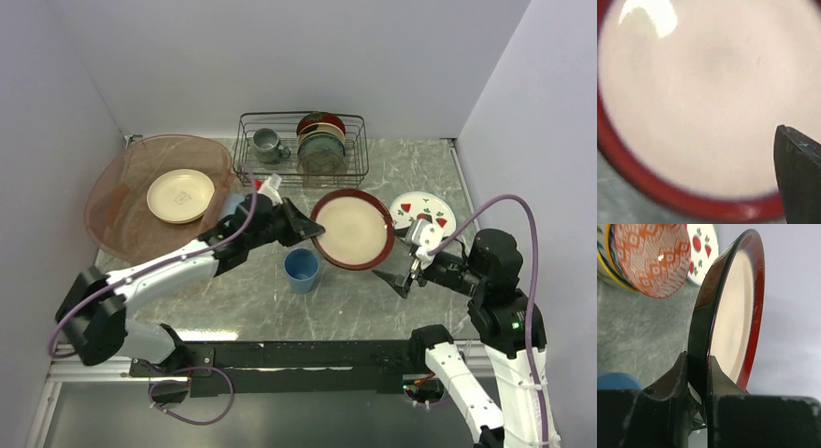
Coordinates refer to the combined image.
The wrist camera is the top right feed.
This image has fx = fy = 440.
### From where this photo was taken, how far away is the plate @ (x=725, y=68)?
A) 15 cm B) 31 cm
B

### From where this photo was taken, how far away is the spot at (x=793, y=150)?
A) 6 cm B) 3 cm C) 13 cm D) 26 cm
C

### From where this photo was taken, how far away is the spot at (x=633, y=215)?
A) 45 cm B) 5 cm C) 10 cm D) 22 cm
A

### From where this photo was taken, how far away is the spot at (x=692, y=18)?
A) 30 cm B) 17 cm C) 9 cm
A

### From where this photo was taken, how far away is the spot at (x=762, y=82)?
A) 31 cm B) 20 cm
A

